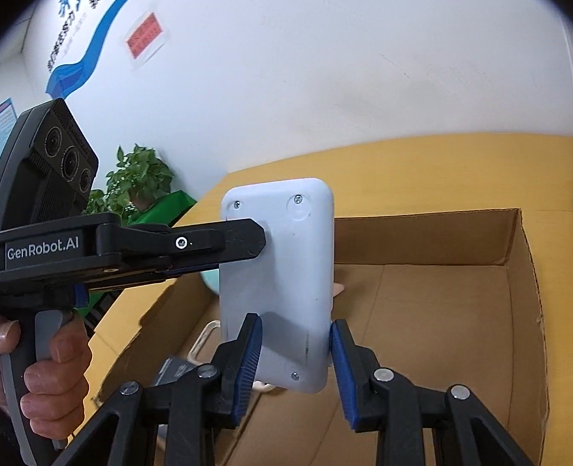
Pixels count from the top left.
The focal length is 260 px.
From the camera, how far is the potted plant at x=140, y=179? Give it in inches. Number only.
41.8
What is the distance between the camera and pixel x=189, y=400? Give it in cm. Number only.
5.9
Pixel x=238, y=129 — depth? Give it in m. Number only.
0.929
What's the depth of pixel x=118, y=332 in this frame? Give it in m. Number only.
0.446
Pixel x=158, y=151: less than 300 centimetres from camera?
Yes
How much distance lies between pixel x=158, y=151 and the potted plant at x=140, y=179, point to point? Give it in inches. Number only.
7.8
